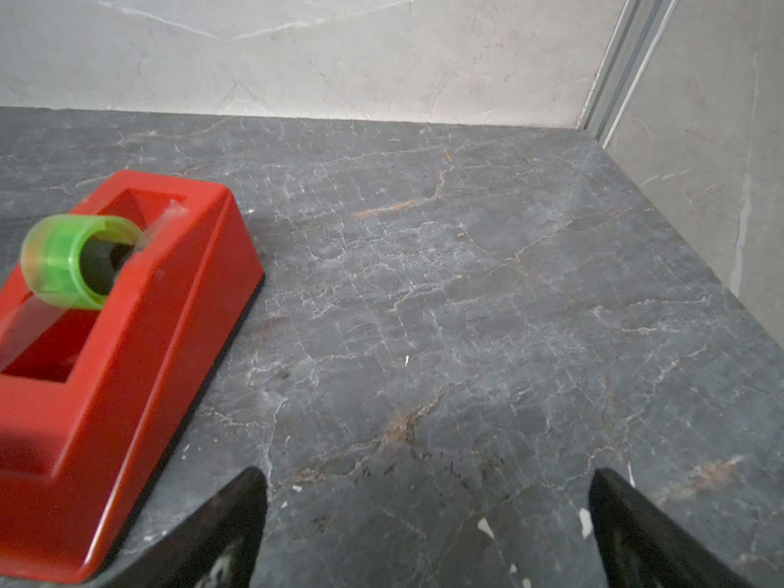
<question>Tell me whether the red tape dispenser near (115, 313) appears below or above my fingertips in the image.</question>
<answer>above</answer>
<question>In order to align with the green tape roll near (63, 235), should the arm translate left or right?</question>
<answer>left</answer>
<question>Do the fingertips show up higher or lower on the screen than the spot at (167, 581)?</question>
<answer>higher</answer>
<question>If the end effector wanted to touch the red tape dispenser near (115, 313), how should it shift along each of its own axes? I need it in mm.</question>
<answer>118 mm left, 25 mm up and 49 mm forward</answer>
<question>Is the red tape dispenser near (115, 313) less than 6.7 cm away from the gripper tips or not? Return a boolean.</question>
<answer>false</answer>
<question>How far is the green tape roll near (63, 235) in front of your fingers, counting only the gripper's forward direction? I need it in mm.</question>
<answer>63 mm</answer>
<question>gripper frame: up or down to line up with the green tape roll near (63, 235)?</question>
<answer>up</answer>
